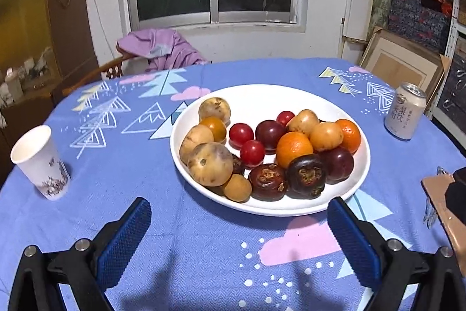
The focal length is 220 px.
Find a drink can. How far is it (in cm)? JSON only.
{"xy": [409, 101], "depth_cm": 26.6}
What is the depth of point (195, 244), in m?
0.185
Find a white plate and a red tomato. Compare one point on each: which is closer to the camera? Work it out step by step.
White plate: at (254, 104), depth: about 35.6 cm
Red tomato: at (240, 132), depth: about 26.8 cm
Depths: 26.8 < 35.6
Answer: red tomato
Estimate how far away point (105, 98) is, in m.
0.422
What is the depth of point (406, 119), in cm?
28.1
